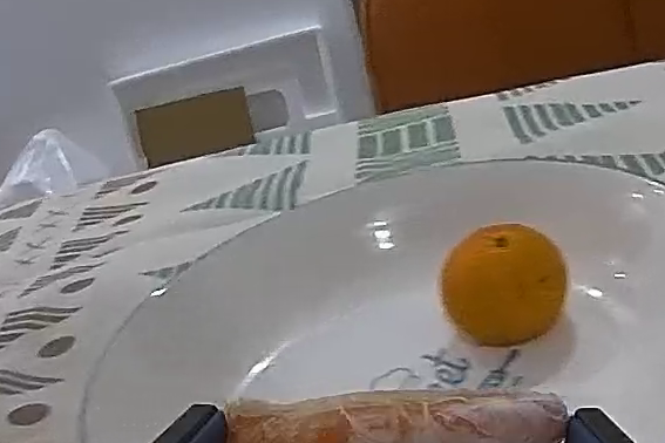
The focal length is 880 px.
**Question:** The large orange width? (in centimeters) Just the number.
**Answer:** 4.2

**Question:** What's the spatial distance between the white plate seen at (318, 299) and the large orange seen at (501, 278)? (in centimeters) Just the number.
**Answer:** 8.2

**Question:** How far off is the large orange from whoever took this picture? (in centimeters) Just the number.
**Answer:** 28.1

